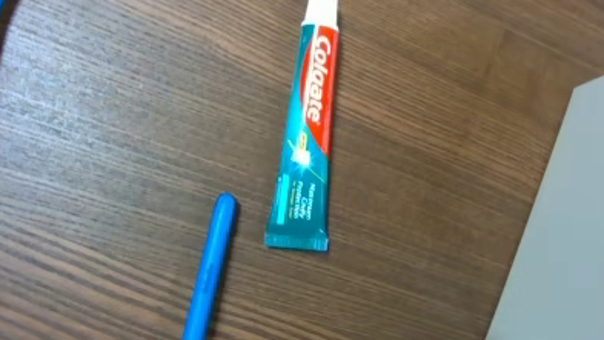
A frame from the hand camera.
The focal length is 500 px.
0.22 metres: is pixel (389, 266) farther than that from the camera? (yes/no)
Yes.
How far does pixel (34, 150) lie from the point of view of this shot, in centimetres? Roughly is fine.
About 27 centimetres.
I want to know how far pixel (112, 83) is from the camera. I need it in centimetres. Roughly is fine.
About 28 centimetres.
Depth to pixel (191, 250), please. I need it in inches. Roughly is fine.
About 11 inches.
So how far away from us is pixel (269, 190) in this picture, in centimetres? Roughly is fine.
About 28 centimetres.
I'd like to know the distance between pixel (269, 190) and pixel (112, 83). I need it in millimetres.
About 98 millimetres.
